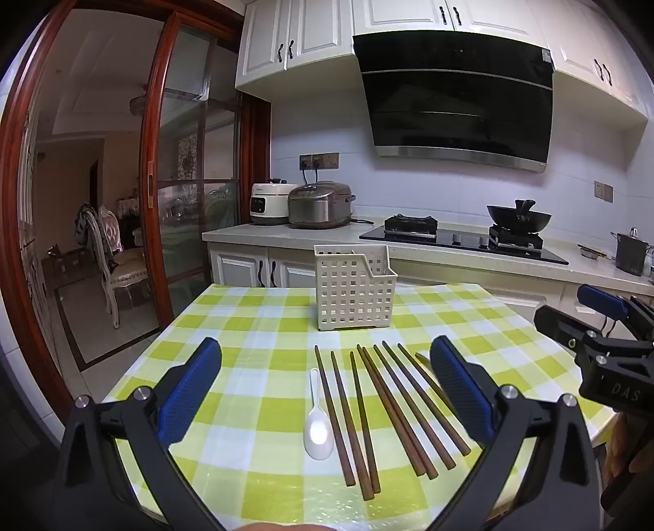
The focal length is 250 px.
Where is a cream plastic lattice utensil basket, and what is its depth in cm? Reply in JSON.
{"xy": [354, 288], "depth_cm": 44.3}
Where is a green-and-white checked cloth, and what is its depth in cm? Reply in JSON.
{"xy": [262, 323], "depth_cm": 49.1}
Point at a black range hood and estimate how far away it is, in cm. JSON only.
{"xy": [458, 94], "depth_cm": 78.5}
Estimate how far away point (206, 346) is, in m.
0.10
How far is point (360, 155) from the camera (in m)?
1.30
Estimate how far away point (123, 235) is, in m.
2.92
